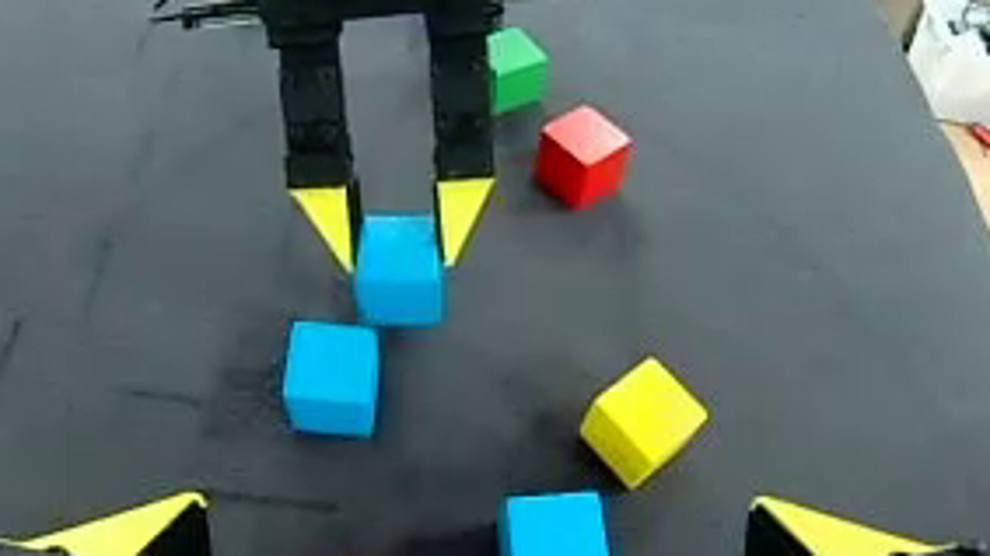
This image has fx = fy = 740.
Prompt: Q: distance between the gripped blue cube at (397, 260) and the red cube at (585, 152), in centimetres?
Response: approx. 10.5 centimetres

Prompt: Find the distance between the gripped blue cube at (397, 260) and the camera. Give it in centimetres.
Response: approx. 26.7 centimetres

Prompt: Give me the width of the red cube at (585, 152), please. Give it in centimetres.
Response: approx. 4.2 centimetres

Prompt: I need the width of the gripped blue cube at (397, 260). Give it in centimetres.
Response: approx. 3.2 centimetres

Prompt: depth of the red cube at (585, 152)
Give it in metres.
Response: approx. 0.321 metres

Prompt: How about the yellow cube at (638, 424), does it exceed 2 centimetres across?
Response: yes

